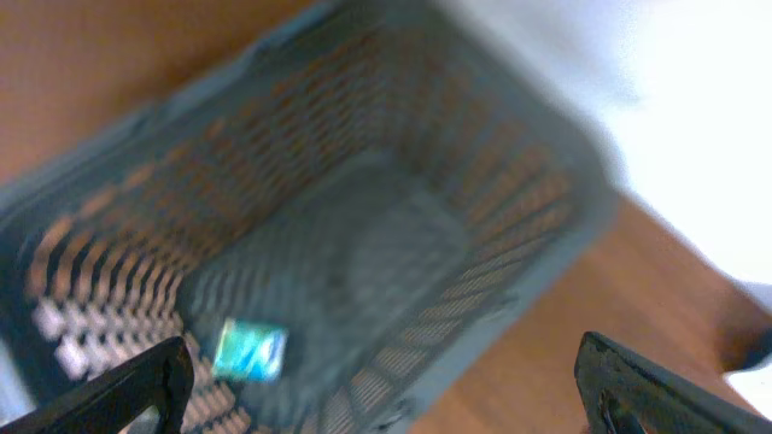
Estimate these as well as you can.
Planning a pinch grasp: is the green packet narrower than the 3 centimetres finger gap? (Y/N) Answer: N.
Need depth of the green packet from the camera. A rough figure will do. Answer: Around 45 centimetres.
